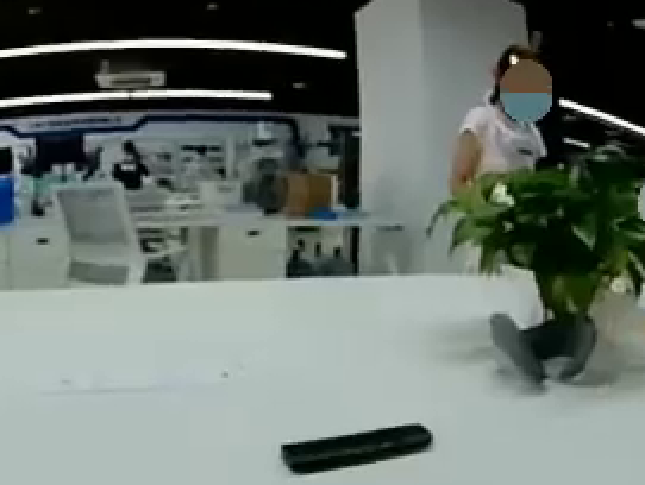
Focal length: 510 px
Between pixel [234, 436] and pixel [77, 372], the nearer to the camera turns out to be pixel [234, 436].
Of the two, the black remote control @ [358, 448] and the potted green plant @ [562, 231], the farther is the potted green plant.
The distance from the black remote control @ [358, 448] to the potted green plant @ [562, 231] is 0.45 m.
